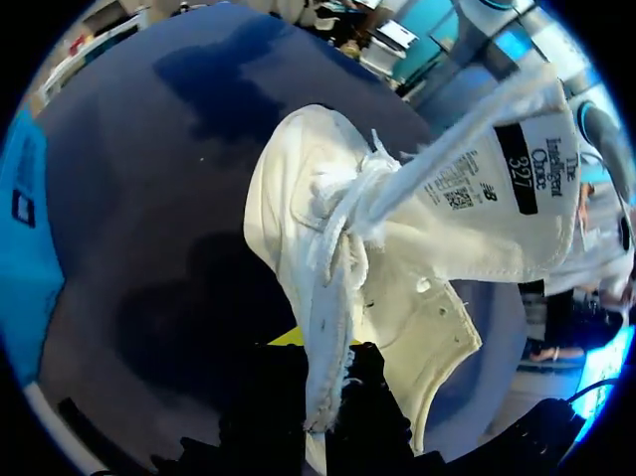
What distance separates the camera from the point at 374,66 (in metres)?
1.339

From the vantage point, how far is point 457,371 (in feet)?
0.841

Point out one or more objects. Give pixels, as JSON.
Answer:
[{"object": "white tongue", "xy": [498, 189]}]

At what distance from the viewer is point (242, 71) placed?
0.246 metres

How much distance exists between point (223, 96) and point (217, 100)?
0.038 ft

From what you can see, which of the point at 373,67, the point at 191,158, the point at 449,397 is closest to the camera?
the point at 191,158

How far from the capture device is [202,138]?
20.5 cm

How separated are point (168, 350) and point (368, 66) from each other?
6.940 feet

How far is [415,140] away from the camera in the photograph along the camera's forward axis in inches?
12.84

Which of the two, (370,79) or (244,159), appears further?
(370,79)

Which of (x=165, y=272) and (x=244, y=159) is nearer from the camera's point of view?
(x=165, y=272)

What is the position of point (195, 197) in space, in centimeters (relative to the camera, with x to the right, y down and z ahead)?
(-12.8, -4.3, 19.1)

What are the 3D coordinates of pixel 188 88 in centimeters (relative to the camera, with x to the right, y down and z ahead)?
(-19.3, -22.6, 21.1)

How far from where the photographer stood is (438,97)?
0.511m

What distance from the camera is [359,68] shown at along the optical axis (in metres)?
0.340

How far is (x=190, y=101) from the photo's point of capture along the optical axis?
0.684 feet

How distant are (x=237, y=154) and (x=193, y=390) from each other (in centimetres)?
26.4

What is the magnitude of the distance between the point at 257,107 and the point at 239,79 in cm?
8.1
